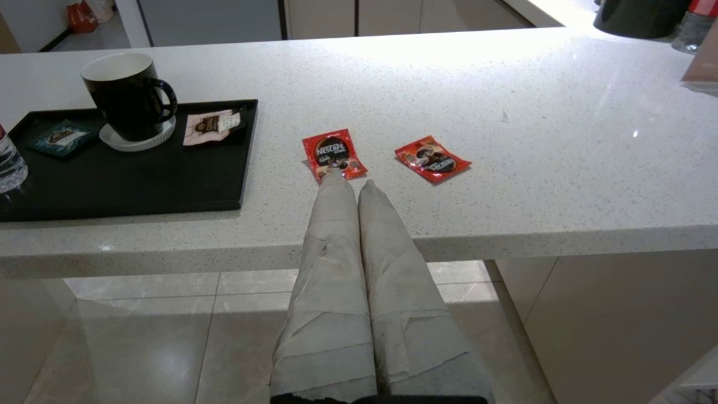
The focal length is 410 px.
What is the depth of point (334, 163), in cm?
51.2
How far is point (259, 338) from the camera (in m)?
1.30
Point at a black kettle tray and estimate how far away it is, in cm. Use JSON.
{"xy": [102, 182], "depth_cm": 50.7}
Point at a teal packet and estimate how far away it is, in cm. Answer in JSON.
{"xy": [69, 134], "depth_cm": 57.8}
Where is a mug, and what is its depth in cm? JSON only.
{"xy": [125, 86], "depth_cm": 50.4}
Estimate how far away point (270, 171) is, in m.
0.52
